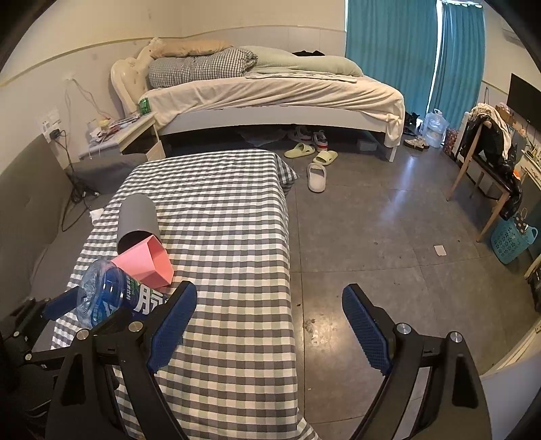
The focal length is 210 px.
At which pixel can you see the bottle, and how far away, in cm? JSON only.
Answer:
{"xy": [101, 295], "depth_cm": 11.6}

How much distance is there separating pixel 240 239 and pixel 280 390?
21.4 cm

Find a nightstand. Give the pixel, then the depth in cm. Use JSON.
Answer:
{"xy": [125, 134], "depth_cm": 88.3}

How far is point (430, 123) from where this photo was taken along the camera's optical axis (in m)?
1.709

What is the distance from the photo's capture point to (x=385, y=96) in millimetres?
1074

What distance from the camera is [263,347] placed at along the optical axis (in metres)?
0.202

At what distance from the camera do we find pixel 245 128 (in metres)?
1.722

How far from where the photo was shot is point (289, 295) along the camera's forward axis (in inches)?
9.84

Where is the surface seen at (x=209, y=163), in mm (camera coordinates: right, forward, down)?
(-144, 466, -151)

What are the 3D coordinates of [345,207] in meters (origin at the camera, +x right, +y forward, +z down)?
(0.422, 1.103, -0.112)

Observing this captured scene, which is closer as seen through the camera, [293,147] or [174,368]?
[174,368]

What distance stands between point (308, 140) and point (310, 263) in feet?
3.532

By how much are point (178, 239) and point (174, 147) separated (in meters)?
1.661

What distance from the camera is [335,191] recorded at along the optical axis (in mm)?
1199

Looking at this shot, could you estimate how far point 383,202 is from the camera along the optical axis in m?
1.128

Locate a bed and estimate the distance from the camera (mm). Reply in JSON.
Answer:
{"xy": [271, 94], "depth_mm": 1173}

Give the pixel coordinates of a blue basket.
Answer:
[510,240]

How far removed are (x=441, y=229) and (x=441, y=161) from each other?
1225mm

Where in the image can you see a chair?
(484, 164)

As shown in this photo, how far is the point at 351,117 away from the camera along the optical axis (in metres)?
1.228

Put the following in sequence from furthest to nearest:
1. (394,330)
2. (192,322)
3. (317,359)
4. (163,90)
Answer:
(163,90) > (317,359) > (192,322) > (394,330)

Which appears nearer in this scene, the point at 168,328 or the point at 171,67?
the point at 168,328
